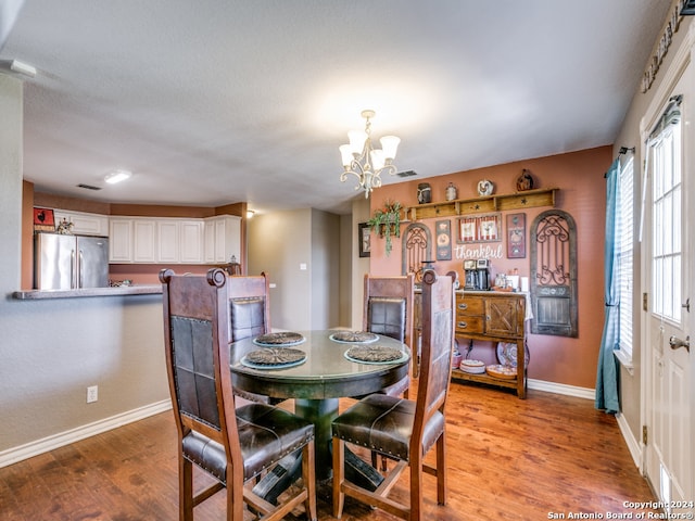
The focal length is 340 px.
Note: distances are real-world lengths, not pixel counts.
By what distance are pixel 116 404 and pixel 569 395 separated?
398cm

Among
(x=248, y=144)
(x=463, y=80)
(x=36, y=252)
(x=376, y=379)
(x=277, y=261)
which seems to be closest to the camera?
(x=376, y=379)

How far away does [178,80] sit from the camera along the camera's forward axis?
2143mm

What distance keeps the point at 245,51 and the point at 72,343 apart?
2.24 m

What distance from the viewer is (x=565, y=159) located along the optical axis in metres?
3.42

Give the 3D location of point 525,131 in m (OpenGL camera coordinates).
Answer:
(1.51, 1.09, -2.90)

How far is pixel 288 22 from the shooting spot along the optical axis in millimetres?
1631

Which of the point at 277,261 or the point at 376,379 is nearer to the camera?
the point at 376,379

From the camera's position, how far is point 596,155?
10.7ft

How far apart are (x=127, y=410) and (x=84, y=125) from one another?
7.70ft

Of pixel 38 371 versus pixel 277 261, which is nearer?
pixel 38 371

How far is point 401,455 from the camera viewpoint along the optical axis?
1.47 m

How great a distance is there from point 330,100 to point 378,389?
1895 mm

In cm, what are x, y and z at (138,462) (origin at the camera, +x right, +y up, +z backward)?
(-129, -125, -210)

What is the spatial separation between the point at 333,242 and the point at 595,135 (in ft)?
15.7

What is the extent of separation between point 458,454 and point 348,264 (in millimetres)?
5131

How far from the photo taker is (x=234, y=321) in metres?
2.33

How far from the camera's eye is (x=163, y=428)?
2.56 metres

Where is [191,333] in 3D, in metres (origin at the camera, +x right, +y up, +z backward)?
(-0.61, -0.29, -1.34)

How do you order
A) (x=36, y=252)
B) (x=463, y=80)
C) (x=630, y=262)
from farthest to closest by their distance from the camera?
1. (x=36, y=252)
2. (x=630, y=262)
3. (x=463, y=80)

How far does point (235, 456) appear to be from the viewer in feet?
4.17

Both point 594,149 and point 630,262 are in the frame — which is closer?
point 630,262

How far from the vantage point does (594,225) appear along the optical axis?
3.27m
